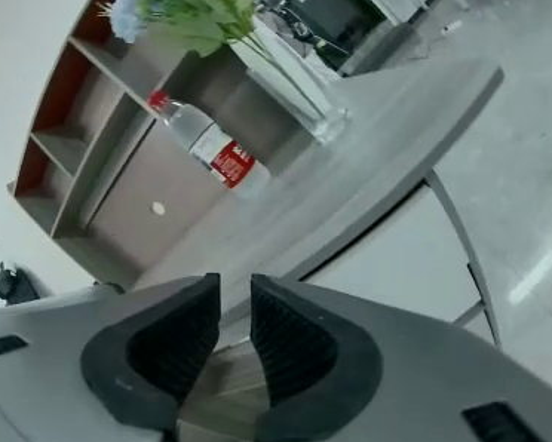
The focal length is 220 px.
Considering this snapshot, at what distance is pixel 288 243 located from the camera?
192mm

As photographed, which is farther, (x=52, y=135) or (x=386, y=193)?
(x=52, y=135)

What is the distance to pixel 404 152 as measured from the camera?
14.4 cm

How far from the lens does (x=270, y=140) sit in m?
0.542

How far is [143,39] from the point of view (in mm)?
369

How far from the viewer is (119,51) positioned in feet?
1.229

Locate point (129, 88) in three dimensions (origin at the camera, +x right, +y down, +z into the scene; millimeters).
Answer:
(-294, -260, 335)

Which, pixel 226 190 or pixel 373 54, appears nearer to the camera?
pixel 226 190

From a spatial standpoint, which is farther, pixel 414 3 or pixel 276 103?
pixel 414 3

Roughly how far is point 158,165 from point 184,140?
0.337 metres

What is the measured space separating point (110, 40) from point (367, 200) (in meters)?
0.688

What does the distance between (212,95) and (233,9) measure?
0.373 m

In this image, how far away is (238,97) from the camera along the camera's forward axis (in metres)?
0.480

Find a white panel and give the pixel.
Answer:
(408,245)

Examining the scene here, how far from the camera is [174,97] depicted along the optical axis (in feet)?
1.431

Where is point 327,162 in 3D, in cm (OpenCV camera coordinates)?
(5.5, -6.0, 23.1)

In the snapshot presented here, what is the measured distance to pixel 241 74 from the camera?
17.64 inches

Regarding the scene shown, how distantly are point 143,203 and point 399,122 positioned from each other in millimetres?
688
